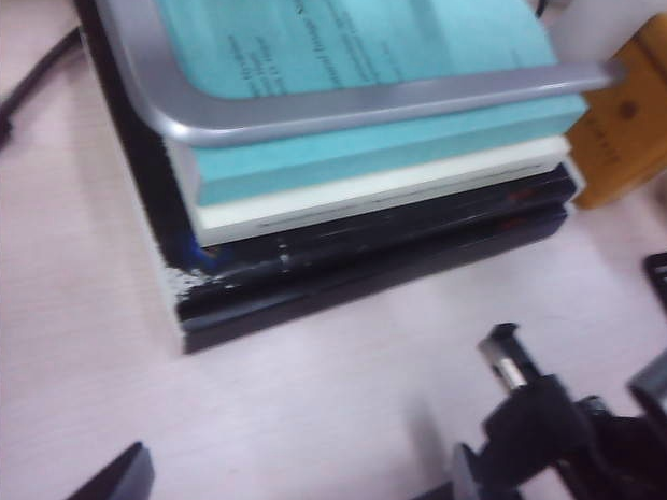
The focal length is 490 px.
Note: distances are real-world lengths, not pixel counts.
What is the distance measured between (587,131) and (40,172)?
0.377 m

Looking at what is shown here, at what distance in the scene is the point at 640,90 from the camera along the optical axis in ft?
1.089

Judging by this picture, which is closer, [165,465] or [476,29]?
[165,465]

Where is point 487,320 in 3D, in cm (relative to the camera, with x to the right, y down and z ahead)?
(10.5, 4.8, 32.8)

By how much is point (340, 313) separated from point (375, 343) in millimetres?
28

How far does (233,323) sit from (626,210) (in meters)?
0.353

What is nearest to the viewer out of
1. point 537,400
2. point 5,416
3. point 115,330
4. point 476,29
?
point 537,400

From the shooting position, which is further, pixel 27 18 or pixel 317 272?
pixel 27 18

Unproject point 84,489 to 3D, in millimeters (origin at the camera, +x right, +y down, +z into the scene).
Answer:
(-40, 39, 80)

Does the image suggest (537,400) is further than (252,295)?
No

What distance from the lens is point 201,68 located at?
224 millimetres

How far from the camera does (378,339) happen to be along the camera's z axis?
29.9 cm

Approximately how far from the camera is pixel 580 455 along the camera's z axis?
0.627 feet

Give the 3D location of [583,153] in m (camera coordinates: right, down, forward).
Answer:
(0.197, -0.076, 0.382)

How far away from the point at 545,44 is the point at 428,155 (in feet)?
0.411

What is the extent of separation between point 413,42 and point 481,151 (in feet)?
0.243

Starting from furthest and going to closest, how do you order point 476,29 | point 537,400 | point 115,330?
point 476,29, point 115,330, point 537,400

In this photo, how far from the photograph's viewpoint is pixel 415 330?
0.309 metres

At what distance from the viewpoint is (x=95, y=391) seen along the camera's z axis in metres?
0.244

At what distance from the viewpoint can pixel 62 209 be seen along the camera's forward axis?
278 mm

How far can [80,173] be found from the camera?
290 mm

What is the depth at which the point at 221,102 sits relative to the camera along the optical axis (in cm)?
21.4

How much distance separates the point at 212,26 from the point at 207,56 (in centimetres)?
2.0
